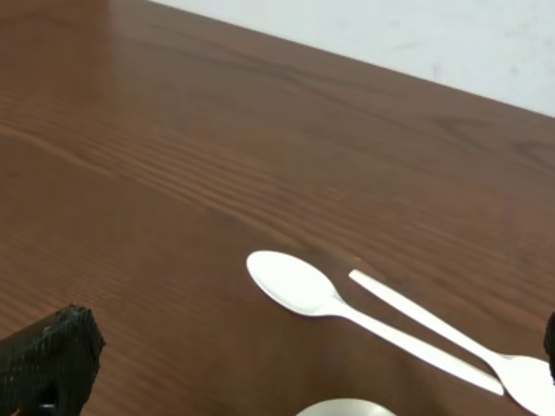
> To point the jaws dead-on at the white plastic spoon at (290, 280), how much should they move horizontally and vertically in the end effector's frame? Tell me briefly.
It's 1.7cm to the left and 12.6cm down.
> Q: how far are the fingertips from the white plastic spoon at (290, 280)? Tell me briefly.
Estimated at 21.1cm.
